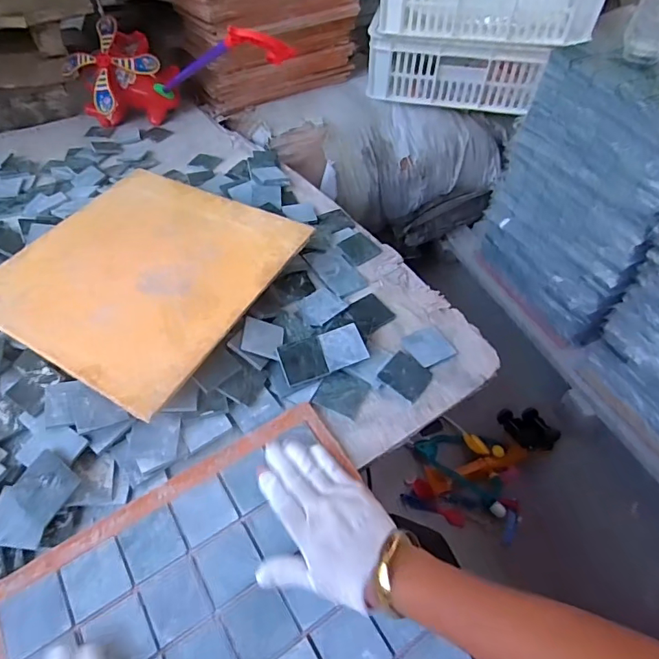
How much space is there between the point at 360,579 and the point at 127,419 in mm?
269

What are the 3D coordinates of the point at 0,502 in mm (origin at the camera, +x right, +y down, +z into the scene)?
(-315, 165, 443)

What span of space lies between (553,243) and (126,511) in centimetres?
93.5

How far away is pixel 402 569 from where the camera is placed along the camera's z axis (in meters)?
0.397

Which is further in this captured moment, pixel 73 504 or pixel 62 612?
pixel 73 504

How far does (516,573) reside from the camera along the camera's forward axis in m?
0.935

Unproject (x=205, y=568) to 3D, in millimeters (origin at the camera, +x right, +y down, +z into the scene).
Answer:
(-112, 211, 434)

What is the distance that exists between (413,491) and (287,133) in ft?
2.531

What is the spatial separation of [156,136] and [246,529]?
80.5 cm

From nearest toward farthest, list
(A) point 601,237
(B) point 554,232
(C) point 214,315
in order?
(C) point 214,315, (A) point 601,237, (B) point 554,232

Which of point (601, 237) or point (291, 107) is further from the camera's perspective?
point (291, 107)

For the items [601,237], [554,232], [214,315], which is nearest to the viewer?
[214,315]

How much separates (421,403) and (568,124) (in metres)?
0.631

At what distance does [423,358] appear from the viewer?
571 millimetres

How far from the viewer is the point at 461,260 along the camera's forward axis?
128.6cm

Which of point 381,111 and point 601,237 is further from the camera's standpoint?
point 381,111

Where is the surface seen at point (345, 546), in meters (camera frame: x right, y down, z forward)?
(0.011, 0.176, 0.408)

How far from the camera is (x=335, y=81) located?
1119 mm

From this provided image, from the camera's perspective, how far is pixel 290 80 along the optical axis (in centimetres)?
105.0

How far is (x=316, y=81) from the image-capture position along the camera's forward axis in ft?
3.556

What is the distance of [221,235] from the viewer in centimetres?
63.1

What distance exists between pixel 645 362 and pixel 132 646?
956 mm

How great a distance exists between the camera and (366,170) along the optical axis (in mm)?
1054
